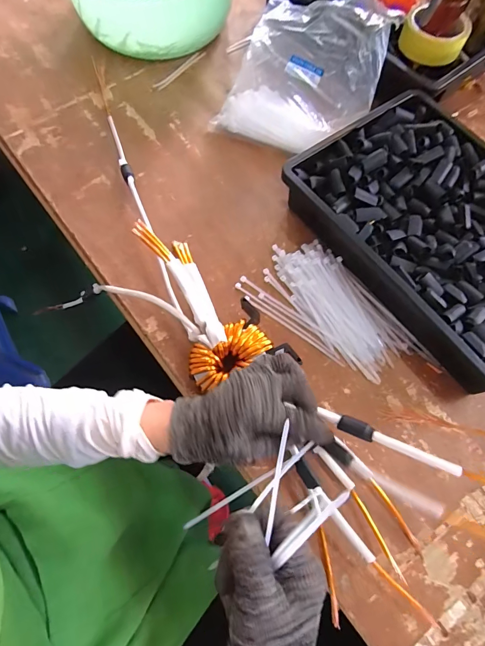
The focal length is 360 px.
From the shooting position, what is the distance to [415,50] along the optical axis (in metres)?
0.601

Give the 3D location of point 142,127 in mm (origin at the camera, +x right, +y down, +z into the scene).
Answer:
(-151, -287, 571)

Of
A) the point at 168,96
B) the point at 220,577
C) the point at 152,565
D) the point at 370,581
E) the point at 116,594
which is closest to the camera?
the point at 220,577

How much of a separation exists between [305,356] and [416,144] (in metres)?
0.316

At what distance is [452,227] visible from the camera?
446 mm

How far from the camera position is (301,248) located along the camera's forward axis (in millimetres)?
484

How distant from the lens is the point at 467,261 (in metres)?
0.441

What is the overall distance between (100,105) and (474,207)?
1.801 ft

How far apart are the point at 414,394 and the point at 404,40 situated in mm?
556

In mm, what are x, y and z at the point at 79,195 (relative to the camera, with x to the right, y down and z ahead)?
(-222, -168, 505)

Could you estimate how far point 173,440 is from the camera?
29.7cm

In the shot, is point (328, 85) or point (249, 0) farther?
point (249, 0)

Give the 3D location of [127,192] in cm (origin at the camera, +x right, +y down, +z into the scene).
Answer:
(-15.4, -17.1, 50.0)

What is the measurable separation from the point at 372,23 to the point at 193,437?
60.5 cm

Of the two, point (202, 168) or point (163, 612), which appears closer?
point (163, 612)

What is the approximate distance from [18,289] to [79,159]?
102.3 centimetres

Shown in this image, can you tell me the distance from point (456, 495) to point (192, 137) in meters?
0.586

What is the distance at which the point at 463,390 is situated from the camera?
0.417m

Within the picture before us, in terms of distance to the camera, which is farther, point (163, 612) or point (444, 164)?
point (444, 164)

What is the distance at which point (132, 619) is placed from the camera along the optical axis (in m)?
0.381

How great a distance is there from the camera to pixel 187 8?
1.754 ft

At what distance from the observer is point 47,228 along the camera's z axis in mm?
1352

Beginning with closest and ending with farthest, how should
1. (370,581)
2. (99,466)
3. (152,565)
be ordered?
(370,581), (152,565), (99,466)
